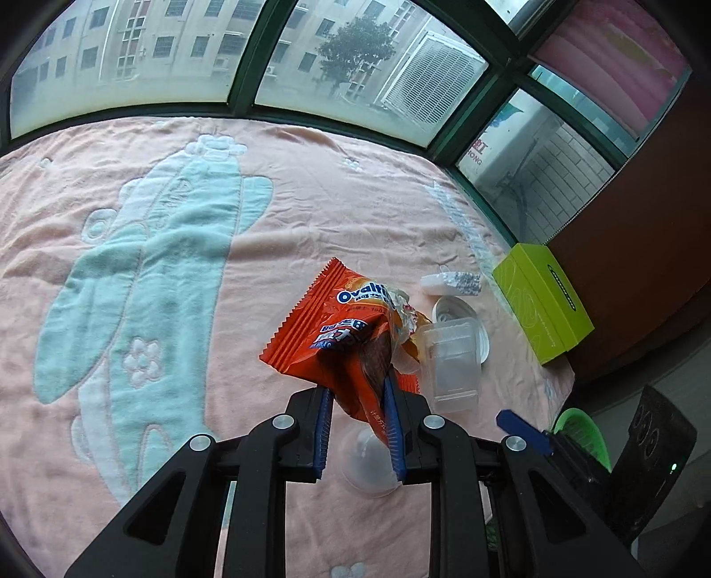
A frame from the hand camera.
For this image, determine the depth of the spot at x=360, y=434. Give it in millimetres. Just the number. 208
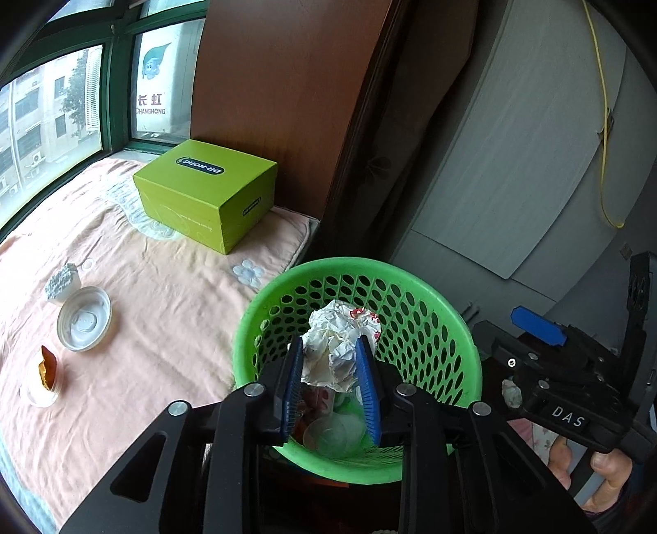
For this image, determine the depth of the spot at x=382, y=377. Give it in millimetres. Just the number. 91
